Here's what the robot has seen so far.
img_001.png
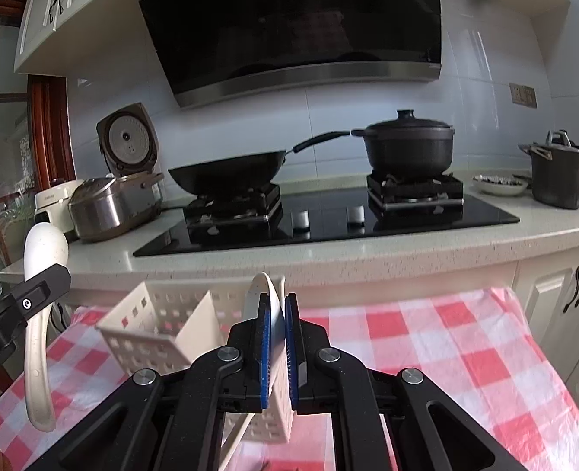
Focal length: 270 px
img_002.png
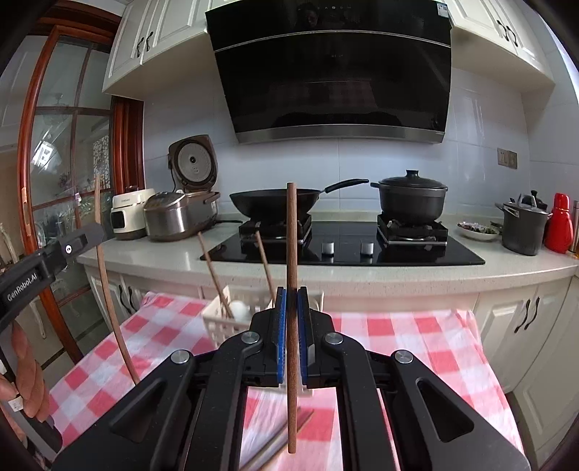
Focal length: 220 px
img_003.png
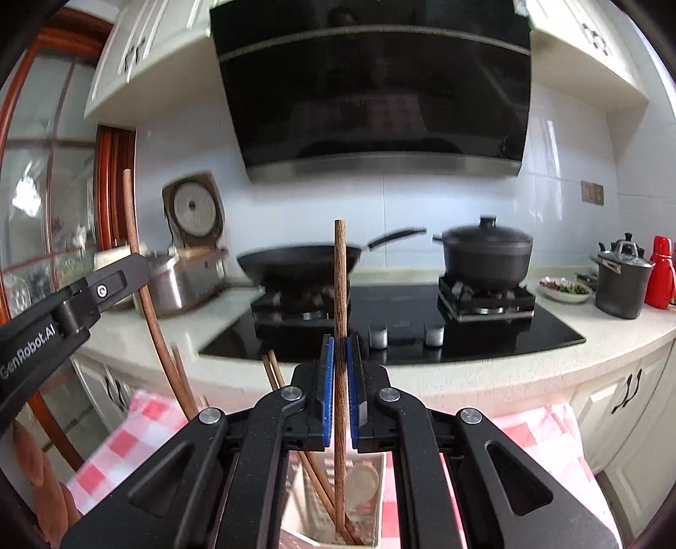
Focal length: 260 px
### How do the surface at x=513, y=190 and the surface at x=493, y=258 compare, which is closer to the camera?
The surface at x=493, y=258

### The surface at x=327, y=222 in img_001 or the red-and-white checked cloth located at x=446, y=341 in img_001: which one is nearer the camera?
The red-and-white checked cloth located at x=446, y=341 in img_001

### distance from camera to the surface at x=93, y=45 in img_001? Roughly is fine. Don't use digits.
Seventy-seven centimetres

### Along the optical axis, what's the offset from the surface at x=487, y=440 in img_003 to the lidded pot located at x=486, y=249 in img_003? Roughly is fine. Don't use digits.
Forty-two centimetres

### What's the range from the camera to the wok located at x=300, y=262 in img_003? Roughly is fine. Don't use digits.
Fifty-one centimetres

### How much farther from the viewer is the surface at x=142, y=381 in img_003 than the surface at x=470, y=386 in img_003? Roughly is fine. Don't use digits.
Eleven centimetres

